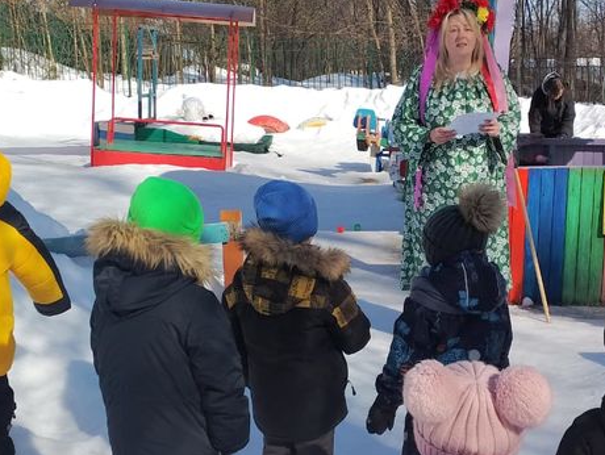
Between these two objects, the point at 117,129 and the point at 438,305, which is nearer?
the point at 438,305

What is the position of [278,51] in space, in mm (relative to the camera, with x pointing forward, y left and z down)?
(29631, 732, -5466)

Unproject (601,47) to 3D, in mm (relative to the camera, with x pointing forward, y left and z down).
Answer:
(34535, -11221, -6755)

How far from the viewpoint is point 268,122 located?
1985cm

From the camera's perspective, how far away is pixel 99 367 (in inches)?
105

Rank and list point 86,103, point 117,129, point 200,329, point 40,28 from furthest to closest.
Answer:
point 40,28
point 86,103
point 117,129
point 200,329

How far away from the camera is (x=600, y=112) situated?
19182mm

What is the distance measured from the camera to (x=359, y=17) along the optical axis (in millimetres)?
36299

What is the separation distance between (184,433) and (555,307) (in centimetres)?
456

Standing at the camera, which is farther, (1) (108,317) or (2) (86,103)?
(2) (86,103)

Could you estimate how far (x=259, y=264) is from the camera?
115 inches

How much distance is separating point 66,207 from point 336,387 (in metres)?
7.02

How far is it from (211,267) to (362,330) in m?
0.58

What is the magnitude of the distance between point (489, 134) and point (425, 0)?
75.4ft

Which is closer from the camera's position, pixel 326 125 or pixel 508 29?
pixel 508 29

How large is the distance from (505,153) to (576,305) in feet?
7.29

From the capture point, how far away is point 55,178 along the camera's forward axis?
11213 mm

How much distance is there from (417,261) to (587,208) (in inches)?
72.2

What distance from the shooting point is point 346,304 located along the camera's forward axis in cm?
292

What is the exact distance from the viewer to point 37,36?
2825 centimetres

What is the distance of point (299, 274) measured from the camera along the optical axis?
2.88 meters

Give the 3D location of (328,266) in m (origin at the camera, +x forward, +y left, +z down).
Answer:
(2.87, -0.08, 0.12)

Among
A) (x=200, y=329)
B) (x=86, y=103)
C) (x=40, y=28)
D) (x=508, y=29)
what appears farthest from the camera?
(x=40, y=28)
